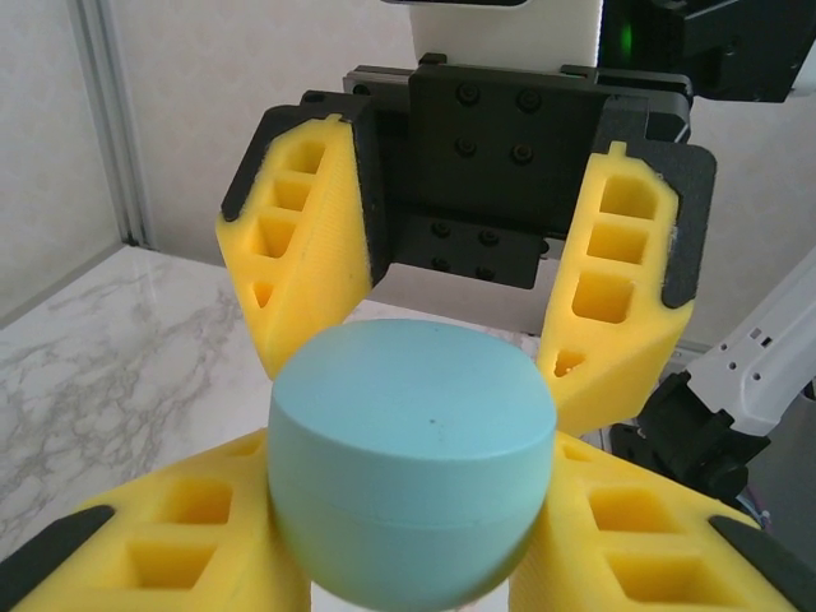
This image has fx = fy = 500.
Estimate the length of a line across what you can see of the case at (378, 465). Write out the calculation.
Real size: about 3.5 cm
Endpoints: (268, 465), (551, 465)
Size in pixels = 551 - 268 = 283 px
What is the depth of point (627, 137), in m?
0.109
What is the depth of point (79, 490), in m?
0.430
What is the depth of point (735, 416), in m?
0.378
